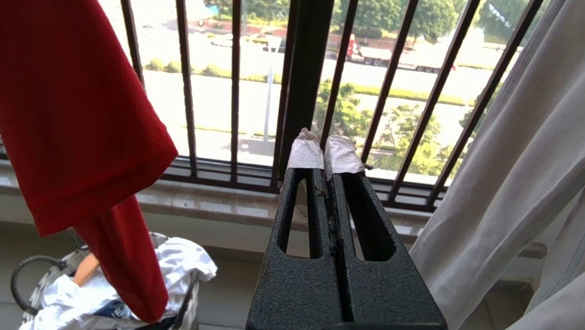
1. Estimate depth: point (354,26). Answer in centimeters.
Close to 85.7 centimeters.
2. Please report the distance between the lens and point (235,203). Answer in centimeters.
Looks like 114.1 centimeters.
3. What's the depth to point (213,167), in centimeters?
Maybe 118.8 centimeters.
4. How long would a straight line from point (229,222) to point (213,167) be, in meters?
0.187 meters or so.
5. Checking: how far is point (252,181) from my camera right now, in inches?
It's about 46.4 inches away.
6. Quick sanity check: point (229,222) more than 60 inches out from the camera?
No.
